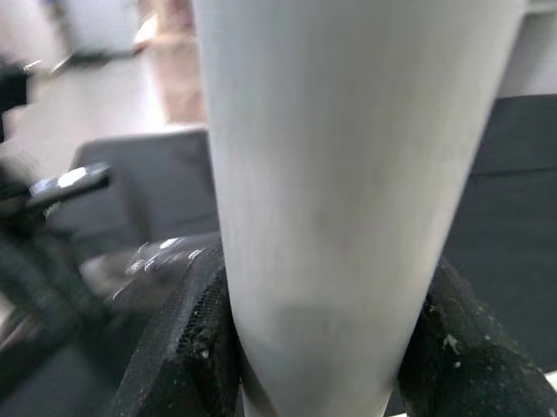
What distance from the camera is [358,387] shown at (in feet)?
0.21

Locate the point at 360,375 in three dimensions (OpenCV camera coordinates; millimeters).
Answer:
(14, 29, 62)

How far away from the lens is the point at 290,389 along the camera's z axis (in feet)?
0.21

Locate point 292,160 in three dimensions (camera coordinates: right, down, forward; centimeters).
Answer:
(0.2, -0.7, 5.2)

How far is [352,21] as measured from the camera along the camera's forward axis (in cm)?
4.3

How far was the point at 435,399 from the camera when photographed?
0.06m

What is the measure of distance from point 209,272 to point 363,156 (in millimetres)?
37

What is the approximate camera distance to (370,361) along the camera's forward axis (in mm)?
61

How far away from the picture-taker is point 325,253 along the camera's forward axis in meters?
0.05

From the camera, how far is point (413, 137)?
0.05 m

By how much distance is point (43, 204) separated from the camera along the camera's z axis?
18.8cm

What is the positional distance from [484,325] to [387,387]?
0.89 inches

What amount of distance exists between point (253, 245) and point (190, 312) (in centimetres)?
1.9

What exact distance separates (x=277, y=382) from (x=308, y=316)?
0.02 meters

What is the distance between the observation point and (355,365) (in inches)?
2.38

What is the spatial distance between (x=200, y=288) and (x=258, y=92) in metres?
0.04

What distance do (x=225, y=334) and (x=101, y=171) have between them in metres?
0.19

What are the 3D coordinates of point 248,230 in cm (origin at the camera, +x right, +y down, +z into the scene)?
(-0.4, 0.3, 5.3)
